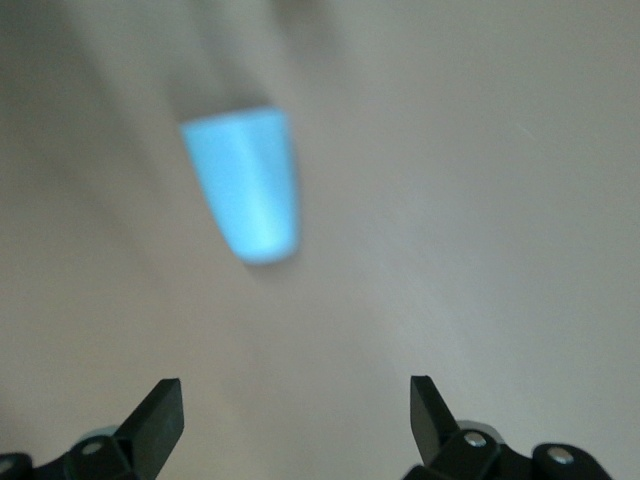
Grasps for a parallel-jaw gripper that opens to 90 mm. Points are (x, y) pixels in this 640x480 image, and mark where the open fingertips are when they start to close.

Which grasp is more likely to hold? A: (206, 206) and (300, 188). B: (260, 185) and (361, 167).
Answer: A

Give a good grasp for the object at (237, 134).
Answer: [[198, 200], [304, 177]]

